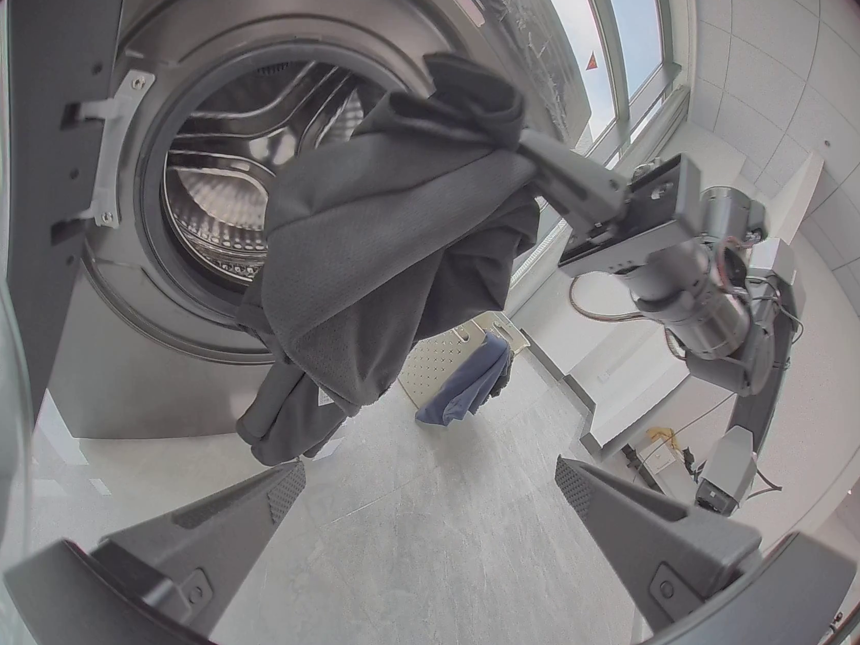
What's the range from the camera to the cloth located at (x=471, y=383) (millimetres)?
about 736 millimetres
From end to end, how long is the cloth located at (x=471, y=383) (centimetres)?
about 31.7 centimetres
